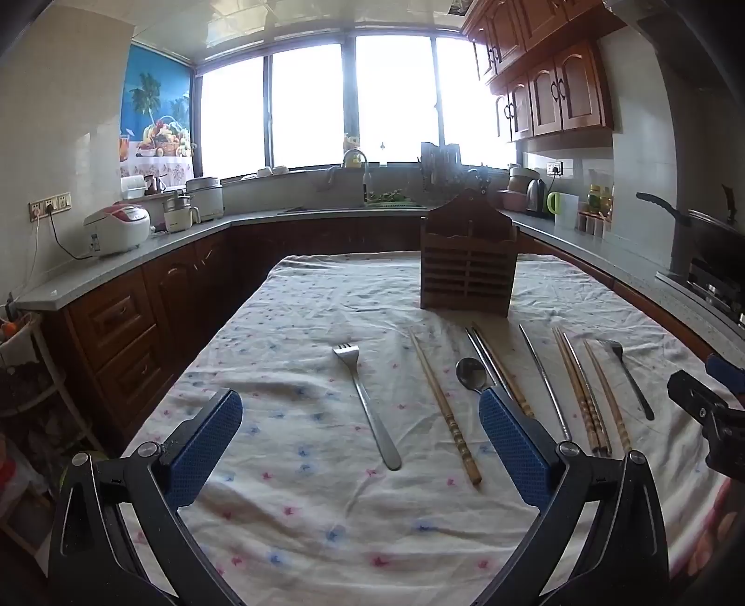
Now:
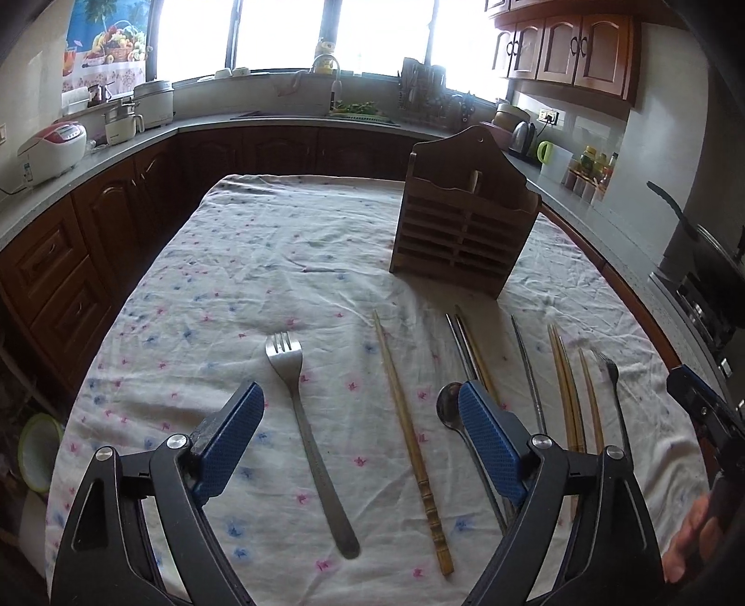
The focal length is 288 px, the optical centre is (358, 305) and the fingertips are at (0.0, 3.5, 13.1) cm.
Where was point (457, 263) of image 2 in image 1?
[469, 292]
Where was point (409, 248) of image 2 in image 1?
[432, 287]
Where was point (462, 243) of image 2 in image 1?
[469, 276]
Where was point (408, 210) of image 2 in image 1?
[426, 258]
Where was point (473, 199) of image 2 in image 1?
[470, 240]
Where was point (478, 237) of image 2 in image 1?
[479, 269]
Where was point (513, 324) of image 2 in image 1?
[521, 330]
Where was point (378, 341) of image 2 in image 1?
[413, 344]
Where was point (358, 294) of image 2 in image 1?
[397, 321]
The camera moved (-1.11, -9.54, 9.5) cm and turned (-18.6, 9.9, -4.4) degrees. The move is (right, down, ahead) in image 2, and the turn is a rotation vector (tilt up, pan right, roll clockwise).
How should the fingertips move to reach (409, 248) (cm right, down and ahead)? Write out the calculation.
Match in image 1: (432, 287)
Lens distortion: small
Corrected for the turn = (432, 287) rotated by (18.6, -9.9, 4.4) degrees = (389, 194)
Shift in y = 194 - 248 = -54 px
Pixels from centre = 194 - 305 = -111 px
Depth = (focal length · move down - pixels from centre · move ahead) / shift = (288 · (-9.54) - (-111) · 9.5) / (-54) = (-2747.52 - (-1054.5)) / (-54) = -1693.02 / (-54) = 31.4 cm
Right of the camera ≈ 5.7 cm
Down from the camera ≈ -6.4 cm
Offset = (right, down, depth) - fingertips = (5.7, -6.4, 31.4) - (0.0, 3.5, 13.1) = (5.7, -9.9, 18.3) cm
Is that point where the fingertips would close? no
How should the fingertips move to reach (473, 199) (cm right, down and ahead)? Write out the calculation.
Match in image 1: (470, 240)
Lens distortion: too large to triangulate
Depth ≈ 25.9 cm
Right of the camera ≈ 11.6 cm
Down from the camera ≈ -10.7 cm
Offset = (right, down, depth) - fingertips = (11.6, -10.7, 25.9) - (0.0, 3.5, 13.1) = (11.6, -14.2, 12.8) cm
Is that point where the fingertips would close? no
